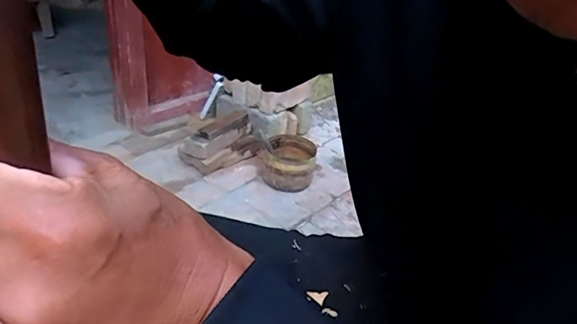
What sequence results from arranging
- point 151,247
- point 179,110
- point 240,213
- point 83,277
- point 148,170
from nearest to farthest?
point 83,277 → point 151,247 → point 240,213 → point 148,170 → point 179,110

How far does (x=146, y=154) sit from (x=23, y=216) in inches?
54.59

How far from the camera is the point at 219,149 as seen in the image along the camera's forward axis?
144.1 centimetres

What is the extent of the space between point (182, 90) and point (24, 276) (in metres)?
1.70

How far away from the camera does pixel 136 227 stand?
171 millimetres

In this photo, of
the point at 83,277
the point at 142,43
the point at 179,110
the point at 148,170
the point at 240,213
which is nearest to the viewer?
the point at 83,277

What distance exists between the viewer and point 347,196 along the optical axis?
4.603ft

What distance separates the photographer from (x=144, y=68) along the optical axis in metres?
1.55

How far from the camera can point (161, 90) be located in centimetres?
168.6

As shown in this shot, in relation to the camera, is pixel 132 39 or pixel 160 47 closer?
pixel 132 39

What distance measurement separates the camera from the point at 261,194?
1347 mm

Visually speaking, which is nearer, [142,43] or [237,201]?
[237,201]

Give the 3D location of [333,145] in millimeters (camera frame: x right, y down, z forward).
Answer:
(161, -60, 1668)

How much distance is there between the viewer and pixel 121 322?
0.569 feet

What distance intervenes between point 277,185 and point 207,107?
0.52 metres

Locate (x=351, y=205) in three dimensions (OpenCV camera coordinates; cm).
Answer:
(18.7, 12.8, 137.1)

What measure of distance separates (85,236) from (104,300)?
2.7cm

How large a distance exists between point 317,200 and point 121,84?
0.77 meters

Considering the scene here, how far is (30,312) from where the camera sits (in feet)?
0.49

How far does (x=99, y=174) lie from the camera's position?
18.6 centimetres

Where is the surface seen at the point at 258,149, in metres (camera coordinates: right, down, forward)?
(-0.101, -0.044, 1.569)

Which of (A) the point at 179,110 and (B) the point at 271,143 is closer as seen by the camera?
(B) the point at 271,143
